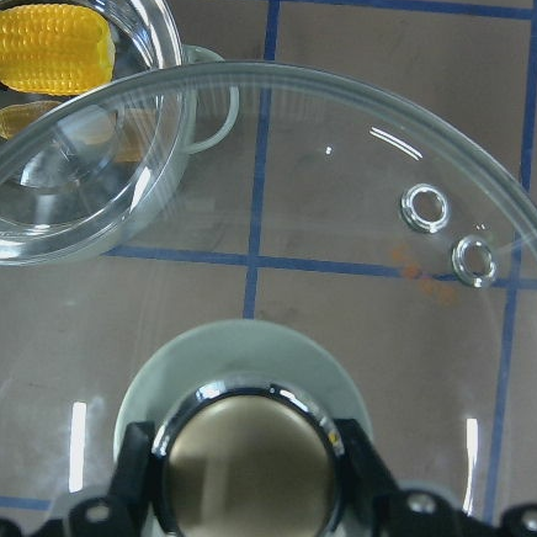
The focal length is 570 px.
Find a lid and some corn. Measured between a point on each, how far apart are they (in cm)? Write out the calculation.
Lid: pixel (339, 262), depth: about 50.0 cm
Corn: pixel (52, 49), depth: about 35.9 cm
Offset in the image plane: about 25.7 cm
Depth offset = 50.0 - 35.9 = 14.1 cm
Straight-line distance = sqrt(offset in the image plane^2 + depth offset^2) = sqrt(25.7^2 + 14.1^2) = 29.3 cm
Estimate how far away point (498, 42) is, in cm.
50.3
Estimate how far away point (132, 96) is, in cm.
20.5
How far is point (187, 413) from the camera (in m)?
0.134
